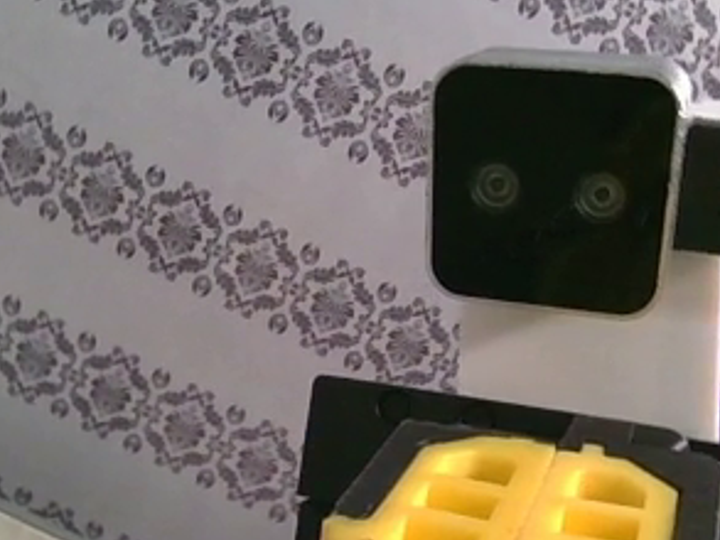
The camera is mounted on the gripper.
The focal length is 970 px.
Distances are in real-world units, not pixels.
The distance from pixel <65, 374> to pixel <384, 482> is 63.0 centimeters.
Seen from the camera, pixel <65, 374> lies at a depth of 72.5 centimeters.
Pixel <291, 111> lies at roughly 67.9 centimeters from the camera.
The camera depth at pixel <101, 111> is 69.5 centimeters.
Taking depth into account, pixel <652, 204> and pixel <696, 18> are 52.9 centimeters apart.
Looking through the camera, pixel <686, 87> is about 16.1 centimeters away.
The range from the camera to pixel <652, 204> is 16.1 centimeters.
